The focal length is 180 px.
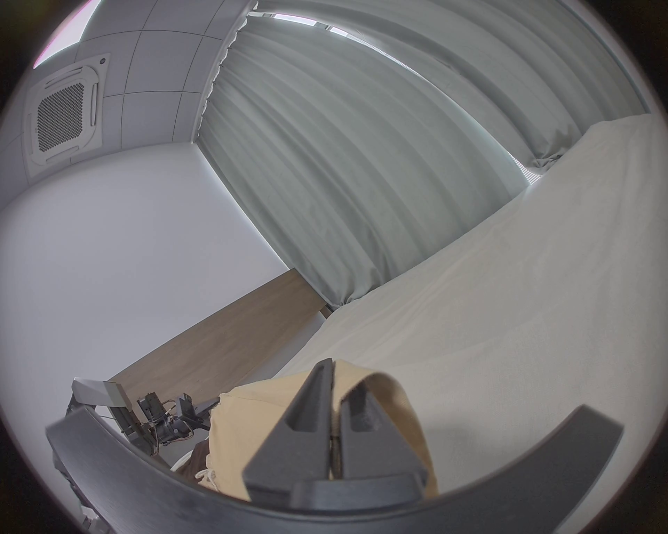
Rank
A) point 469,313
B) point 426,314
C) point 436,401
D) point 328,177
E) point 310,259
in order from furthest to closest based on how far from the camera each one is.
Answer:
1. point 310,259
2. point 328,177
3. point 426,314
4. point 469,313
5. point 436,401

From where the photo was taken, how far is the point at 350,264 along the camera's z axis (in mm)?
1169

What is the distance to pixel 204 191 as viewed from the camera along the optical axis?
1.372m

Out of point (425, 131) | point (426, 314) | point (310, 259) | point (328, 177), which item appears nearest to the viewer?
point (426, 314)

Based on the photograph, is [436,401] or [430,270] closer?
[436,401]

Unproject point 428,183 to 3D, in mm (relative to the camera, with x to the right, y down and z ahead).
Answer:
(447, -395, 747)

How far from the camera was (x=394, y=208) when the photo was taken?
2.916ft

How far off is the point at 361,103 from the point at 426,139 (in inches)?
15.01

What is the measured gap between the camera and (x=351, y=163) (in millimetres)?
888

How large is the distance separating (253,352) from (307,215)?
0.914 meters

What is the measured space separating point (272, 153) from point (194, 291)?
107.7cm

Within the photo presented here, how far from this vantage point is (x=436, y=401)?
0.192 metres

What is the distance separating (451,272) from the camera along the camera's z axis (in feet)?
1.666

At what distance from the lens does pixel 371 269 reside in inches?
42.21

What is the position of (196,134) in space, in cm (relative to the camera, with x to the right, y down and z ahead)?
(-162.5, -157.5, 148.9)

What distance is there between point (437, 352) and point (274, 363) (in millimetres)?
949

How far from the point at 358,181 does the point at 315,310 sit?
0.908 metres

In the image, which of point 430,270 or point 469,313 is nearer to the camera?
point 469,313

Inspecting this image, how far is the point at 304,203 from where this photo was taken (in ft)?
3.804

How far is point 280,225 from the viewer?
1.324 metres

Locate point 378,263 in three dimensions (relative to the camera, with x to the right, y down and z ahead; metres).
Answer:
(0.263, -0.025, 1.057)

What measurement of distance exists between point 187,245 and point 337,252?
1.078 metres

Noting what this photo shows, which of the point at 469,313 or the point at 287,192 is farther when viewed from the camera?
the point at 287,192
